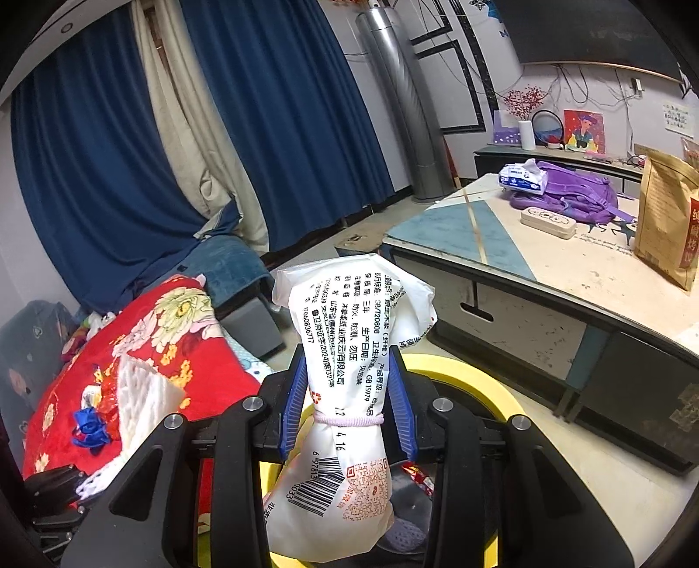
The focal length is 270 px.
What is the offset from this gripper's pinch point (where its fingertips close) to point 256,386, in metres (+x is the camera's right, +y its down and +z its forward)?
(-0.097, 0.068, 0.128)

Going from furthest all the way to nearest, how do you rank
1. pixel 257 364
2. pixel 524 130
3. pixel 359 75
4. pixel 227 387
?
pixel 359 75, pixel 524 130, pixel 257 364, pixel 227 387

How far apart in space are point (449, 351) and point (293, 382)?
0.89 metres

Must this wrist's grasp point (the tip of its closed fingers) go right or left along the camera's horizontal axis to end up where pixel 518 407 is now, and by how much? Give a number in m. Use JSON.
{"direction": "right", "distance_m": 0.155}

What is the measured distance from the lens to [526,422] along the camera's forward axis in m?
0.06

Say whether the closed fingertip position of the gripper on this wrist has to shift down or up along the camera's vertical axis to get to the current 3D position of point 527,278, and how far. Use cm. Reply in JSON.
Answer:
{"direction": "up", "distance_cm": 5.2}

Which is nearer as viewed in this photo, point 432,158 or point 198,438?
point 198,438

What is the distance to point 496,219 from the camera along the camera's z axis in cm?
66.0

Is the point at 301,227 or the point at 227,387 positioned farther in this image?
the point at 301,227

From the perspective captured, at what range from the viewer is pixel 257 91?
1.43 m

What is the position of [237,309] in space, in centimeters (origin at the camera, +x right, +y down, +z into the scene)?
(-44.7, 9.0, 102.0)

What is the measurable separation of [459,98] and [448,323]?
1.92 m

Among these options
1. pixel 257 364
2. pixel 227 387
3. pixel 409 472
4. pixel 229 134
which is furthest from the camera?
pixel 229 134

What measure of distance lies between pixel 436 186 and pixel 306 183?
1.07 m

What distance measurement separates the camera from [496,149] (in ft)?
4.51

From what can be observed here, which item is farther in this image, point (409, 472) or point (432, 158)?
point (432, 158)

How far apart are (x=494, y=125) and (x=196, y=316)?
2.16 m

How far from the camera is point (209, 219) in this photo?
1.53 m

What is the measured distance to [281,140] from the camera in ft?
5.45

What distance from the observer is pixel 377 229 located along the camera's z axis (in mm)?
1354

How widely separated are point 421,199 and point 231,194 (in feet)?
5.08

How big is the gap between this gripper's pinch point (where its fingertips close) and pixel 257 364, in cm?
21.2

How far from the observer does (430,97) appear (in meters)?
1.70

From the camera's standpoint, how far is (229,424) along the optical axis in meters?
0.06

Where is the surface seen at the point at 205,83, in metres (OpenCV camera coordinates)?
(-0.970, -1.388, 1.234)

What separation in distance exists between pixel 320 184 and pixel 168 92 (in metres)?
1.37

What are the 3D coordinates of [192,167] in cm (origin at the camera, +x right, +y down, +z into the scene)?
(-96.4, -73.9, 134.7)
